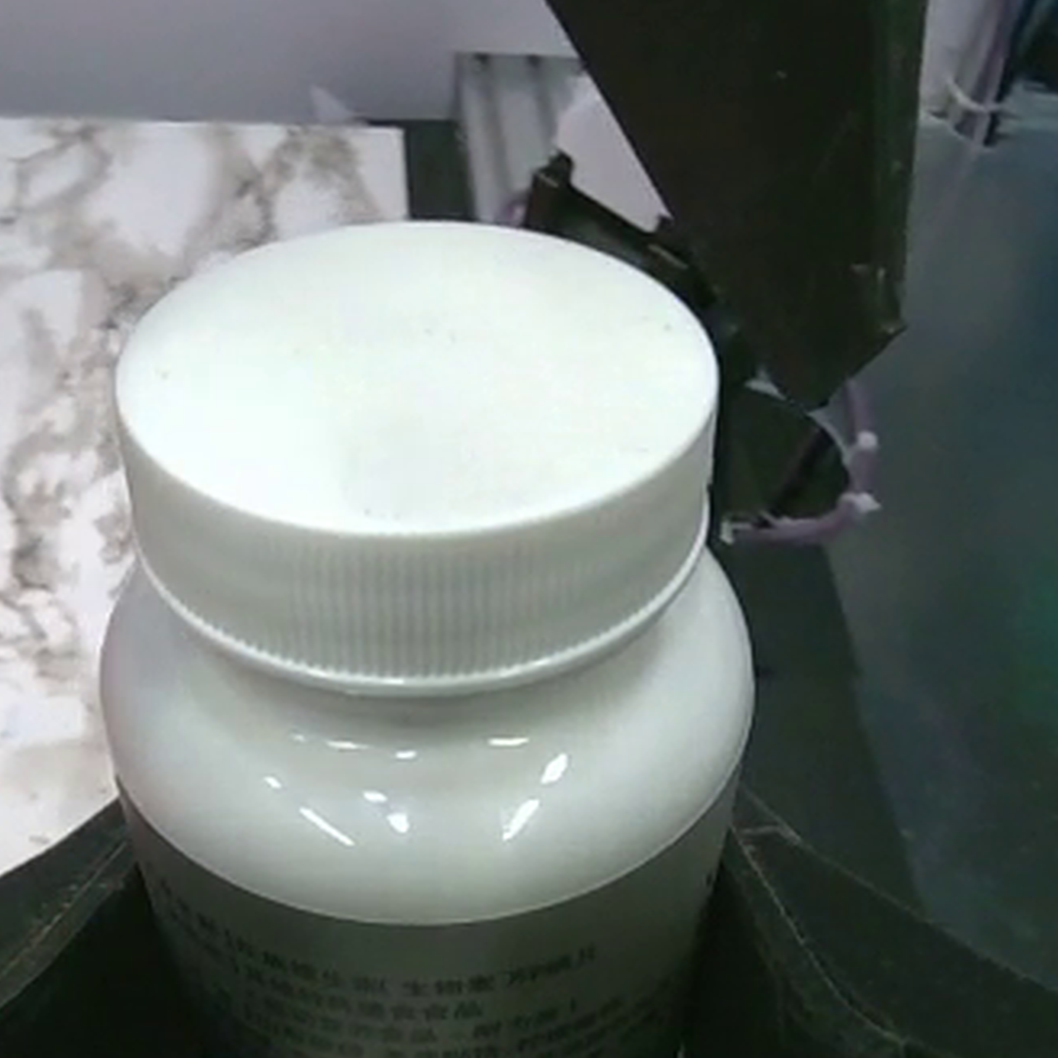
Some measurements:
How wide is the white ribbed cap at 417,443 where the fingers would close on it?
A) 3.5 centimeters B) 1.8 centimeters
A) 3.5 centimeters
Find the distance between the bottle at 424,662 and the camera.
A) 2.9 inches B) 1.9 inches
A) 2.9 inches
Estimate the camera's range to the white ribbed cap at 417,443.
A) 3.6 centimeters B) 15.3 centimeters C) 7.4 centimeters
C) 7.4 centimeters
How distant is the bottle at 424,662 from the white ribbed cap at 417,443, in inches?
0.5 inches
